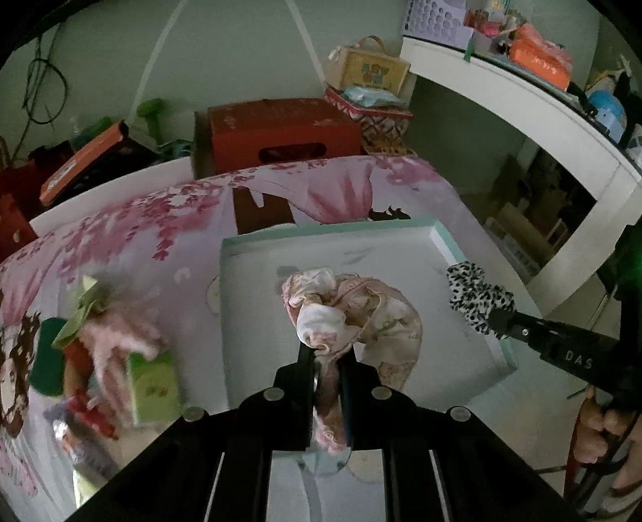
Question: Checking: how far is the spot at (151, 415) from the spot at (120, 208)?
Options: 61 centimeters | 36 centimeters
Answer: 36 centimeters

Question: Who is nearer to the camera, the spot at (529, 266) or the spot at (488, 95)?
Options: the spot at (529, 266) | the spot at (488, 95)
Answer: the spot at (488, 95)

Question: Would the spot at (478, 99) be farther from the viewpoint than the spot at (151, 415)?
Options: No | Yes
Answer: Yes

Question: Distance of the spot at (169, 213) from the lens?
Options: 69 centimeters | 34 centimeters
Answer: 34 centimeters

Question: How do the spot at (120, 208) and the spot at (531, 385) compare, which is closer to the camera?
Options: the spot at (531, 385) | the spot at (120, 208)
Answer: the spot at (531, 385)

